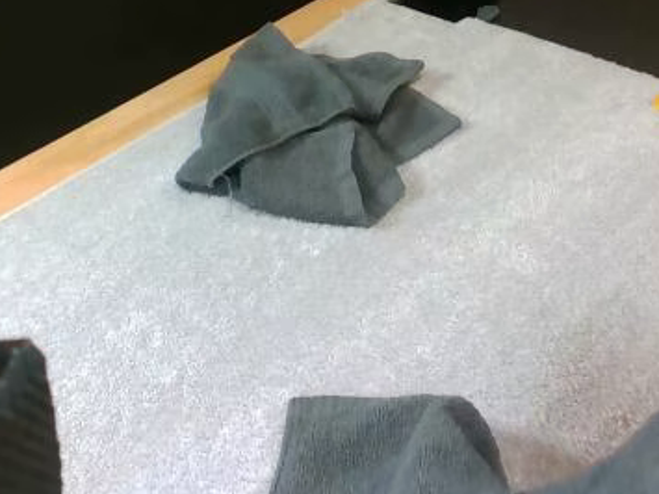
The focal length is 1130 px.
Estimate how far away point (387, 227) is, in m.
0.687
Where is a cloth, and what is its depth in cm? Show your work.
Position in the image: (305, 132)
Opposite edges: (208, 103), (417, 154)
Span in pixels = √((417 − 208)² + (154 − 103)²) = 215 px
True span ≈ 15.3 cm
Distance from the camera = focal length × true span / span in pixels = 1130 × 15.3 / 215 = 80.4 cm
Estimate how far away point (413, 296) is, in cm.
63.0
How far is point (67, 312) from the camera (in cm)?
64.9
